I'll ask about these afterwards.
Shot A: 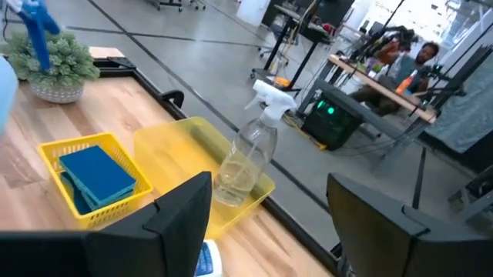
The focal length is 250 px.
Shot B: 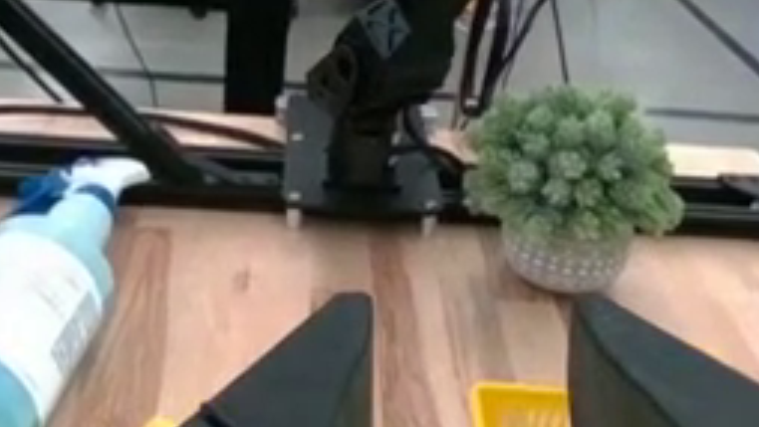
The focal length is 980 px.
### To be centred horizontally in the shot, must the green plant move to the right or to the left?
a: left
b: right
a

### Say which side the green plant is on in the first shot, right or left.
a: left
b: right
a

